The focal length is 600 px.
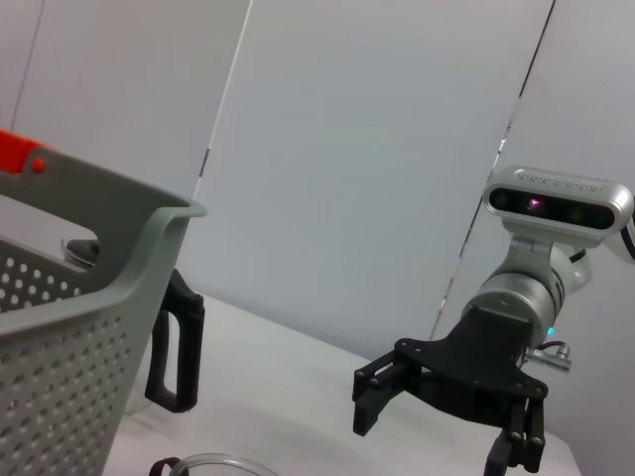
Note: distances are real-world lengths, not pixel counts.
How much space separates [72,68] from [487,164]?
0.521 m

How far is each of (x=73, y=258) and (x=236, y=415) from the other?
0.200 meters

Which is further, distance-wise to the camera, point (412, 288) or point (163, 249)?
point (412, 288)

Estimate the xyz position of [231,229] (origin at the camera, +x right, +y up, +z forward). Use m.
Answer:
(-0.114, 0.017, 0.869)

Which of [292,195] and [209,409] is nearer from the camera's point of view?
[209,409]

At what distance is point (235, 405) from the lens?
1.828ft

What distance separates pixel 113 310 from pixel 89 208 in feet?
0.374

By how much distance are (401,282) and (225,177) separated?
28.9 cm

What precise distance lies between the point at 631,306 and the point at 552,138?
233 millimetres

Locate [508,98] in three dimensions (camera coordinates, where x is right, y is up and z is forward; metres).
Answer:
(0.252, 0.183, 0.779)

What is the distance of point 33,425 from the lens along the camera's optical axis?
0.232 metres

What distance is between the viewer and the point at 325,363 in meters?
0.750

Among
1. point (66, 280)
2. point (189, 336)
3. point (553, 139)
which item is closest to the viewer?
point (66, 280)

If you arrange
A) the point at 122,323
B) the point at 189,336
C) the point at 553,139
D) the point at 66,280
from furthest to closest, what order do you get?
the point at 553,139, the point at 189,336, the point at 66,280, the point at 122,323

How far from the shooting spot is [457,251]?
806mm

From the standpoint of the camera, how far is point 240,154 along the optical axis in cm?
85.7

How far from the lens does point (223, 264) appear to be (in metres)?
0.875

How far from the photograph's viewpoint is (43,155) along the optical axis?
0.364m

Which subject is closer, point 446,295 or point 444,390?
point 444,390

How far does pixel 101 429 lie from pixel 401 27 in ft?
2.180

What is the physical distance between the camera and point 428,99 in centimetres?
80.0

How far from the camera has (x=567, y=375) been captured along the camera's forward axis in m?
0.784

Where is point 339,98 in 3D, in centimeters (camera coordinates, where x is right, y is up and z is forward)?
(3.9, 19.5, 82.3)
